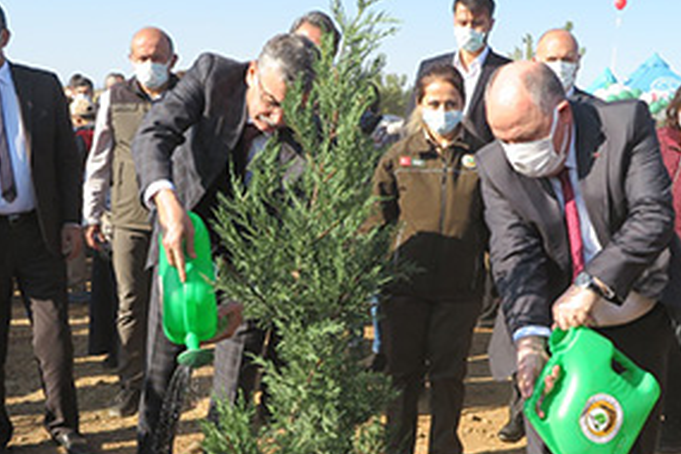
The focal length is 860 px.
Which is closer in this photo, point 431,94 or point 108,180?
point 431,94

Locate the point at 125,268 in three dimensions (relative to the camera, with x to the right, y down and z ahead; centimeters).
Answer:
(-151, 30, 607)

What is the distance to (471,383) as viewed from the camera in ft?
24.1

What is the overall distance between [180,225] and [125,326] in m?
2.93

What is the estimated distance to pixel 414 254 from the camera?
192 inches

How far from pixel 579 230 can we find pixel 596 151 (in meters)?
0.32

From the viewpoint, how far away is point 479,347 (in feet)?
28.3

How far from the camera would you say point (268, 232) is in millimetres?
2564

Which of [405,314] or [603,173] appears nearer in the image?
[603,173]

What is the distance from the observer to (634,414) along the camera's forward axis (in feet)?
9.59

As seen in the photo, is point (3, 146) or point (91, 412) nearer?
point (3, 146)

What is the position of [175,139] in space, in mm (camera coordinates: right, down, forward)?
(-772, -402, 4085)

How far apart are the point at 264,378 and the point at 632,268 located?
1.42 meters

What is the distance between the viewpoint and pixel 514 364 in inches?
128

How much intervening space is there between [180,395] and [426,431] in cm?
232

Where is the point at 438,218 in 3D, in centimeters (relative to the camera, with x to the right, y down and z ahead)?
(55, -4, 482)

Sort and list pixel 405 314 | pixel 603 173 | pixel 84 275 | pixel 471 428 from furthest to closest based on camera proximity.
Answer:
1. pixel 84 275
2. pixel 471 428
3. pixel 405 314
4. pixel 603 173

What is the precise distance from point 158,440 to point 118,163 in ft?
8.45

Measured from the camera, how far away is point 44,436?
5833mm

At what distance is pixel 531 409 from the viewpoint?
294 centimetres

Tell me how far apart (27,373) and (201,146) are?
4125 mm

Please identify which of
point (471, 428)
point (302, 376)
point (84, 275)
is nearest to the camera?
point (302, 376)

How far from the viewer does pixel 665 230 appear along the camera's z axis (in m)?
3.15
